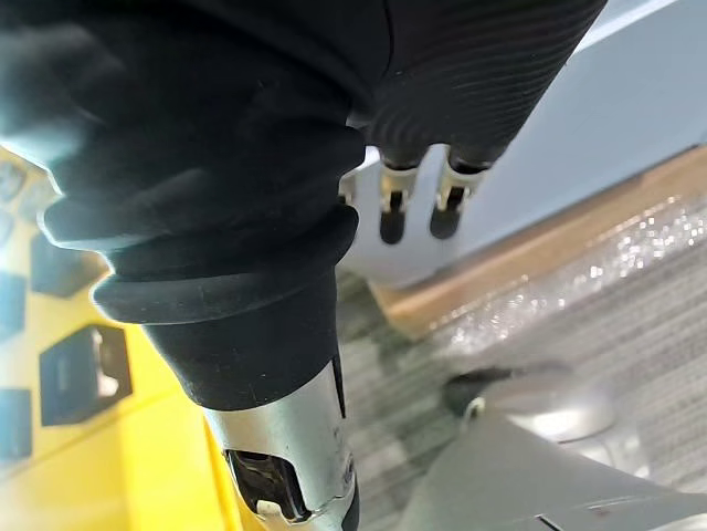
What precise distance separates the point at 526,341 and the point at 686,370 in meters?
0.20

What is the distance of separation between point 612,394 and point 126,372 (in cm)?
67.2

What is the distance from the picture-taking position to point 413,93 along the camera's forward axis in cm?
7.9

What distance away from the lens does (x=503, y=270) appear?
0.48 meters

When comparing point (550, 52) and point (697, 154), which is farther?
point (697, 154)

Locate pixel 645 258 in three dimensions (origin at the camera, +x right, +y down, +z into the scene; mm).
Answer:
(447, -30, 495)

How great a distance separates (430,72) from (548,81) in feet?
0.10

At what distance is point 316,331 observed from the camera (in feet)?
0.26

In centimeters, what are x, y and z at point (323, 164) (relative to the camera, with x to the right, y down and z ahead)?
(-0.4, -2.2, 6.4)

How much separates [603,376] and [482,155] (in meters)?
0.52

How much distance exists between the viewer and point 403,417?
0.54 metres

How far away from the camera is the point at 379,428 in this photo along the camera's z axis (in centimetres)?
54.2

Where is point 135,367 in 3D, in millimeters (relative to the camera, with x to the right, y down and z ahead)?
(-281, 119, 446)

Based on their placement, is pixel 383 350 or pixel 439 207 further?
pixel 383 350

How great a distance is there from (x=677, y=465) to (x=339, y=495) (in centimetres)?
58.3

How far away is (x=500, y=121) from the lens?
9.1 centimetres

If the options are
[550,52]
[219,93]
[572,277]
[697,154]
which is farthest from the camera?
[572,277]

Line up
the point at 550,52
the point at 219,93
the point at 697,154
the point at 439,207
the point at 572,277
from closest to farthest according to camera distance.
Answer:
the point at 219,93 < the point at 550,52 < the point at 439,207 < the point at 697,154 < the point at 572,277

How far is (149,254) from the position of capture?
0.06m

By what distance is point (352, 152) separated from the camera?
2.71 inches

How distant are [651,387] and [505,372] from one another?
18.6 cm

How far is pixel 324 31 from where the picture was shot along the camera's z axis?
0.05 metres

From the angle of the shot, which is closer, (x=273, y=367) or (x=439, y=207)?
(x=273, y=367)
